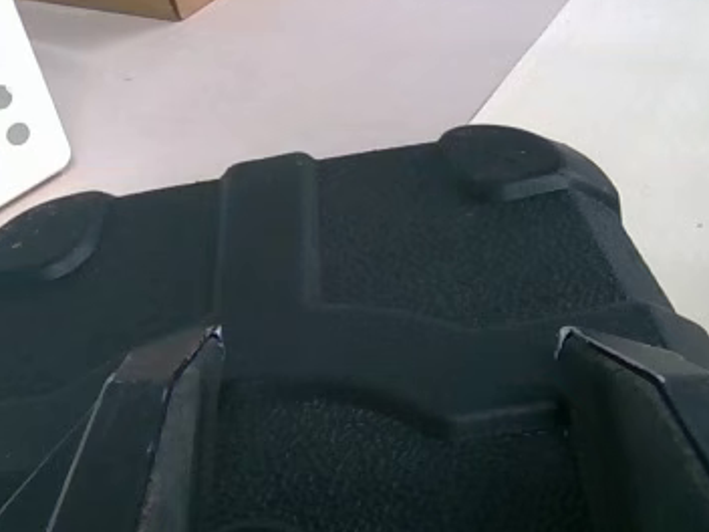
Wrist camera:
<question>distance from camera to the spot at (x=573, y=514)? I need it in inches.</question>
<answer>3.3 inches</answer>
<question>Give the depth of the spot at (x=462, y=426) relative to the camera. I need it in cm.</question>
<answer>9.2 centimetres</answer>
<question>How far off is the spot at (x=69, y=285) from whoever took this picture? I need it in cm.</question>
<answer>12.7 centimetres</answer>
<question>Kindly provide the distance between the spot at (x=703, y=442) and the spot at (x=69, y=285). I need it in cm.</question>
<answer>9.7 centimetres</answer>
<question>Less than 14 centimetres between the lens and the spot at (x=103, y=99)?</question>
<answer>No</answer>
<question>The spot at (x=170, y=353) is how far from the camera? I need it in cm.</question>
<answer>8.8 centimetres</answer>
